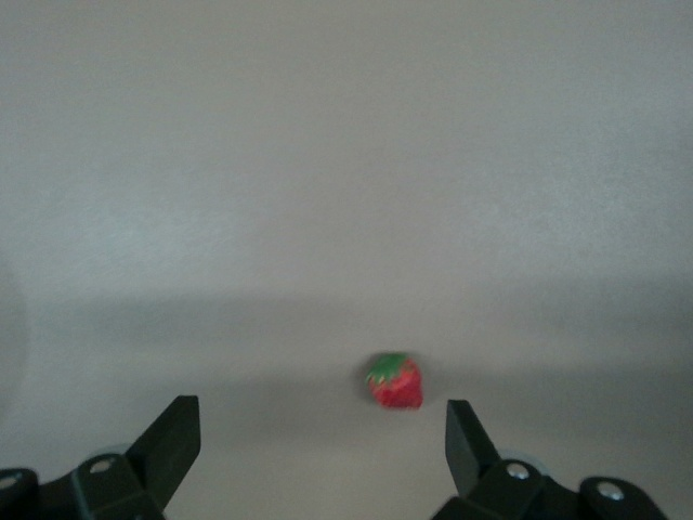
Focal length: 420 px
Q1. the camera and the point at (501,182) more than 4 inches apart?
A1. yep

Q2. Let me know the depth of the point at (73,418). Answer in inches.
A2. 11.1 inches

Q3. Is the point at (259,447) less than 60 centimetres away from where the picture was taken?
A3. yep

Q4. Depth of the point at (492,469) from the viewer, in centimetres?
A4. 10.8 centimetres

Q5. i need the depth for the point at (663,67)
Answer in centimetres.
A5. 24.6 centimetres

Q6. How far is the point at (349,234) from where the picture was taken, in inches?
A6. 10.4 inches

